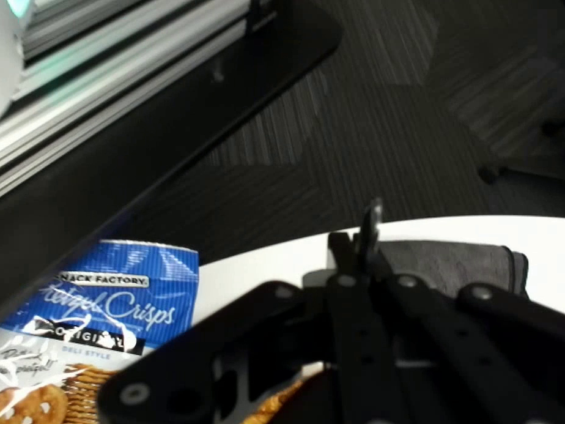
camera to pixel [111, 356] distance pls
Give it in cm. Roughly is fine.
31 cm

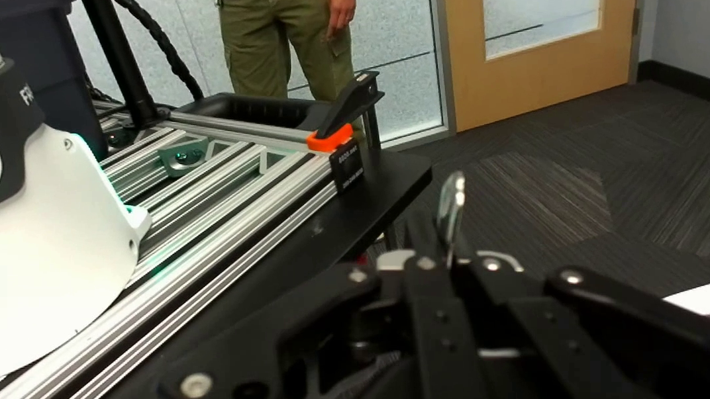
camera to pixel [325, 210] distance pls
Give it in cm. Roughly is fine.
41 cm

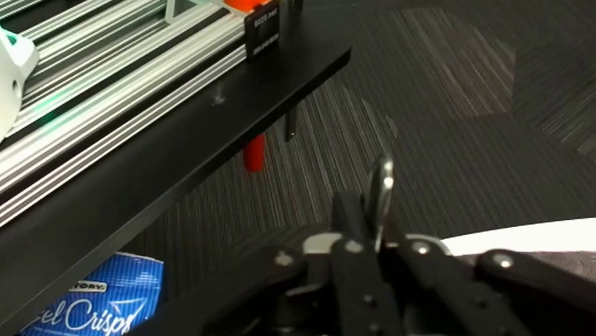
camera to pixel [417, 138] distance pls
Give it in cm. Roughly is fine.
153 cm

